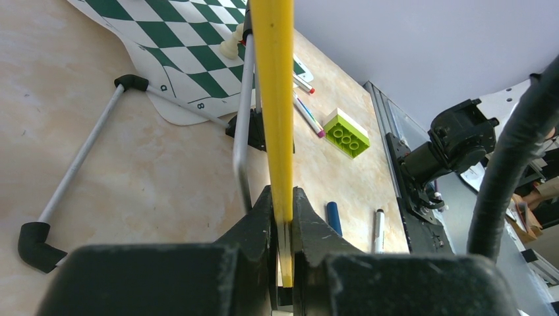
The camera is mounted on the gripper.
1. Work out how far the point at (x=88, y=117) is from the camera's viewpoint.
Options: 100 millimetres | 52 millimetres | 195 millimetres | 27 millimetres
195 millimetres
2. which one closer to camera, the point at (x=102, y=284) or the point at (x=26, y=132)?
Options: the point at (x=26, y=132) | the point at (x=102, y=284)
the point at (x=102, y=284)
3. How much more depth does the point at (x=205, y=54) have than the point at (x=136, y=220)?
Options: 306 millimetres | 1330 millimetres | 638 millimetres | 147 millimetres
147 millimetres
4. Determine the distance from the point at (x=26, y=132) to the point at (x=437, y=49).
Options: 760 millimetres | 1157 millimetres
760 millimetres
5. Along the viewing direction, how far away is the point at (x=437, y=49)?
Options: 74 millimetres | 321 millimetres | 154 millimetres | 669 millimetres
669 millimetres
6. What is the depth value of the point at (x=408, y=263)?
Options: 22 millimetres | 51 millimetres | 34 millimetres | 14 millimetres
34 millimetres
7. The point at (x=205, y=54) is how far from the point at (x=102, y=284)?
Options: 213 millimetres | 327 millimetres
327 millimetres
